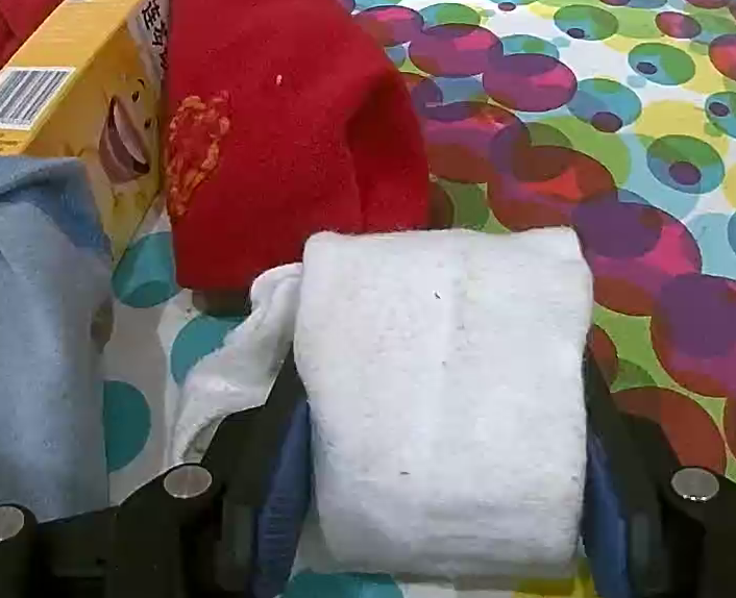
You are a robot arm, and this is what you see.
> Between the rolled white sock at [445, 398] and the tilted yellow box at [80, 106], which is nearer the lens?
rolled white sock
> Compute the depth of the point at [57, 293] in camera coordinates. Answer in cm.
11.4
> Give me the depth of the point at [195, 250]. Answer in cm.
13.8
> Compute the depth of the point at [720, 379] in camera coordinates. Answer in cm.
13.1
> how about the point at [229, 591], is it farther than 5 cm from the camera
Yes
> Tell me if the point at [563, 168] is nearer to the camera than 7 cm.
No
